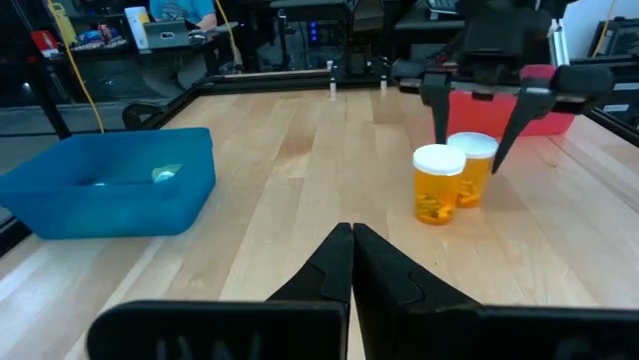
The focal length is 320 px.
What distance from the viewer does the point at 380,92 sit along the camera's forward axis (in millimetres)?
681

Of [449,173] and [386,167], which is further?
[386,167]

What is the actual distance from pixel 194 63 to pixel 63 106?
2009 millimetres

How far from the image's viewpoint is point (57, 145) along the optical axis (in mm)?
371

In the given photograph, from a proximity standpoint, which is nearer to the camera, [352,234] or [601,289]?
[352,234]

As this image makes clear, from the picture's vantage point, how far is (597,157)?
15.80 inches

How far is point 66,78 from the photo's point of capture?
3.093m

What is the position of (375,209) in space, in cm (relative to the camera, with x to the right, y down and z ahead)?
(5.6, 2.8, 34.2)

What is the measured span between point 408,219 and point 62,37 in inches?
104.49

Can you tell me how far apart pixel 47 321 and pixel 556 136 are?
2.001ft

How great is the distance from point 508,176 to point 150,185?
1.265ft

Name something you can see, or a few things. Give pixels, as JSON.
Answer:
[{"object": "blue bin", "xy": [114, 185]}]

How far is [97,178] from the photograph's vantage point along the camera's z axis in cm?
41.5

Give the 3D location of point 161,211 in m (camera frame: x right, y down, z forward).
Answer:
(-0.155, 0.027, 0.309)

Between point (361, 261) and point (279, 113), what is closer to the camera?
point (361, 261)

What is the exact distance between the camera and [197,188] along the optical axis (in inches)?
13.68

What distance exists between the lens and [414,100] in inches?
24.78

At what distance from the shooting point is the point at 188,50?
200.2 cm
